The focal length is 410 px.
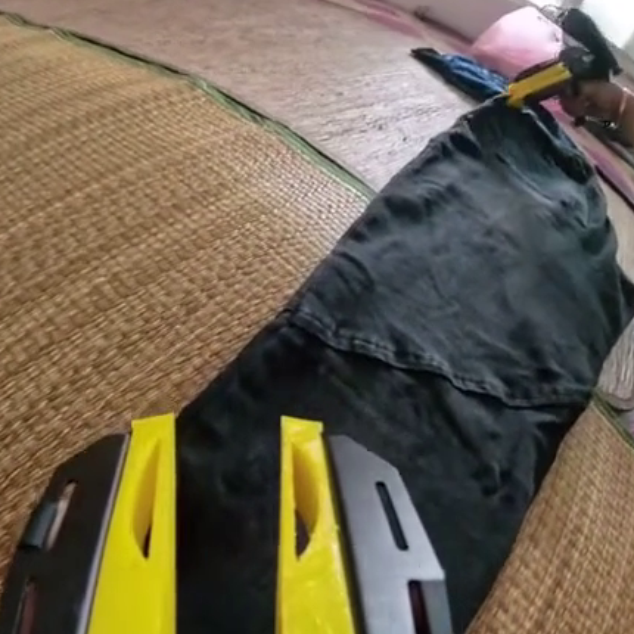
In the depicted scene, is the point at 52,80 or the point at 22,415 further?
the point at 52,80

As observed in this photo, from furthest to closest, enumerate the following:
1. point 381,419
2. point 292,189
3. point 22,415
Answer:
point 292,189, point 381,419, point 22,415

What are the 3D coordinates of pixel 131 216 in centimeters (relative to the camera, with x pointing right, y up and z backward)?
(-17.9, 10.8, -39.0)

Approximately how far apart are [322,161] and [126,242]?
31.3 cm

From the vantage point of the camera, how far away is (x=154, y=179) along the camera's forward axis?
436mm

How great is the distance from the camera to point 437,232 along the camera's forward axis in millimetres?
531

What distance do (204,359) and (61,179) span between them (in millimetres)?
282

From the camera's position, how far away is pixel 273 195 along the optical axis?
1.576 feet

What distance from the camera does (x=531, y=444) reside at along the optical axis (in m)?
0.37

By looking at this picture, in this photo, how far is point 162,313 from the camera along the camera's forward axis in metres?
0.33

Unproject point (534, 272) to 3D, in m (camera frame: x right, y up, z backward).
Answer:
(0.307, 0.074, -0.563)

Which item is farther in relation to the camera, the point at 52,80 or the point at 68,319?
the point at 52,80

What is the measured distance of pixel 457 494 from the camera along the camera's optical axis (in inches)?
12.17

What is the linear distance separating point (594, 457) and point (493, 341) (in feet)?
0.62

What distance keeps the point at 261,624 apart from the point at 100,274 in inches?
12.15

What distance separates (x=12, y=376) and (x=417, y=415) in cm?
32.8

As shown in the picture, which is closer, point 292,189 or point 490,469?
point 490,469

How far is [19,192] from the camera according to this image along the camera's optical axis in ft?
1.21

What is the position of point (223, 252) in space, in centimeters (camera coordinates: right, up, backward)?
(-8.7, 6.3, -39.5)

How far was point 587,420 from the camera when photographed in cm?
44.8

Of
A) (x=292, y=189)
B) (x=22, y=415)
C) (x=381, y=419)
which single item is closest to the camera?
(x=22, y=415)

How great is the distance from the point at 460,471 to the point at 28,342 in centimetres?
36.8

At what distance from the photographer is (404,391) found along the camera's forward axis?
1.155 ft
